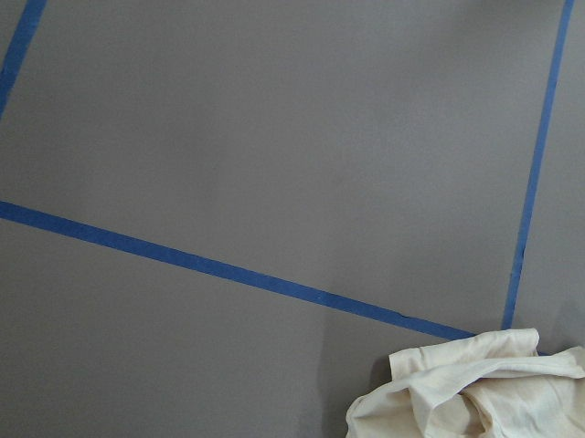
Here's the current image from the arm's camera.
Input: Compute the depth difference, the spot at (470,392) minus the spot at (72,21). No need to be exact.
Output: 42 millimetres.
Input: How far are the spot at (219,50) and the spot at (570,86) from each other? No need to be exact.
Output: 319 millimetres.
Input: Between the spot at (268,64) and the spot at (570,86), which is nearer the lens?
Output: The spot at (268,64).
